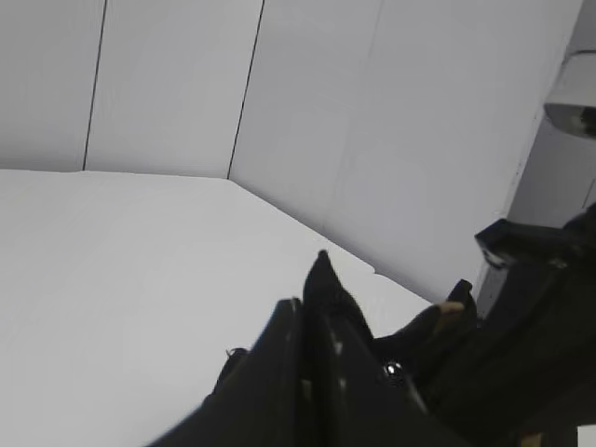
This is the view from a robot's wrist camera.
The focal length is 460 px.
closer: point 270,56 or point 386,223 = point 386,223
Euclidean point 386,223–point 399,127 (centimetres) = 17
point 384,74 vs point 170,155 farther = point 170,155
point 399,127 vs point 508,107 nearer camera = point 508,107
Distance (point 170,155, point 270,56) (centimetres) = 29
point 61,138 depth (from camera) (centimetres) = 80
